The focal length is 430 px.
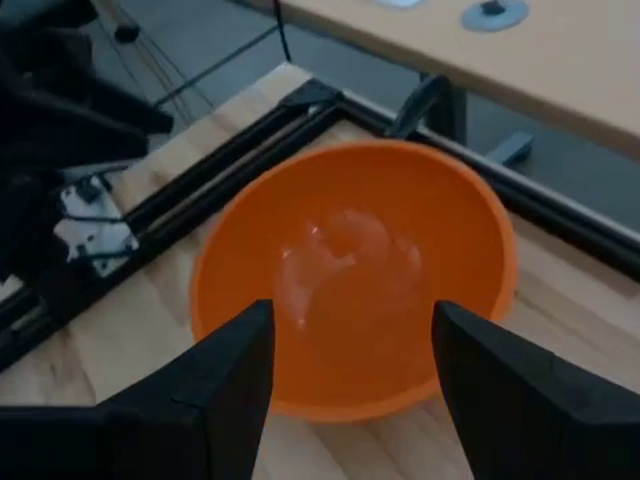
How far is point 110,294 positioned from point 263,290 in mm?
203

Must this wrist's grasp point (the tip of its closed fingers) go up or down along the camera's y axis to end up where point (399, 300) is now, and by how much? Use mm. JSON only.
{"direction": "down", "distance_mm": 29}

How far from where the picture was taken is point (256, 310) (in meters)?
0.098

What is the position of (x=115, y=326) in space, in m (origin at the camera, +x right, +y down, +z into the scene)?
(-0.204, 0.086, 0.427)

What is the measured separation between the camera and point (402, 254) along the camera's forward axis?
0.363 m

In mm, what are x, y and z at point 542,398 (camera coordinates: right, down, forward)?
(32, 23, 63)

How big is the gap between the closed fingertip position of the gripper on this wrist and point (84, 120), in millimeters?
173

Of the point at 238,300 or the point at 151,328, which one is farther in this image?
the point at 151,328

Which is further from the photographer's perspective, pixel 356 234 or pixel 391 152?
pixel 356 234

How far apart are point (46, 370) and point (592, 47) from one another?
2.067 feet

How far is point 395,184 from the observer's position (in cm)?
35.6

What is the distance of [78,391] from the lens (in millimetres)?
391

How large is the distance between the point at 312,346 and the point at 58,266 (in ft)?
0.869

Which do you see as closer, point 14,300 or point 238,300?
point 238,300

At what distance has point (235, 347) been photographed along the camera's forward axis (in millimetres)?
78

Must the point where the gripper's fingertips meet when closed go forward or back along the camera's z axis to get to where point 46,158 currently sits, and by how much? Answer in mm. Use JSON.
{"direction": "forward", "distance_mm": 99}

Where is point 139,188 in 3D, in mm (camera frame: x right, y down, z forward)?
(-230, -65, 548)

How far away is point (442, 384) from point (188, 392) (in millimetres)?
61

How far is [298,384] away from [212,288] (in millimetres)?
92

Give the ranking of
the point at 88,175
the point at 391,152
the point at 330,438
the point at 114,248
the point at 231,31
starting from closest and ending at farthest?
the point at 330,438 → the point at 391,152 → the point at 114,248 → the point at 88,175 → the point at 231,31

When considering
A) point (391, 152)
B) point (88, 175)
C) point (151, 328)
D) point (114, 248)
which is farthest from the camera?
point (88, 175)

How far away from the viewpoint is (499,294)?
0.244 metres

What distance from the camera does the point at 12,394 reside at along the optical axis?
1.341 ft

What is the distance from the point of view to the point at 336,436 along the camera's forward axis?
311 mm

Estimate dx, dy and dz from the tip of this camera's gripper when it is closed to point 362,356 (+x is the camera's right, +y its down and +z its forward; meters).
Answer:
(0.023, 0.070, 0.222)

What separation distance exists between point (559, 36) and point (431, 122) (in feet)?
0.508

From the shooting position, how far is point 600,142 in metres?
0.389
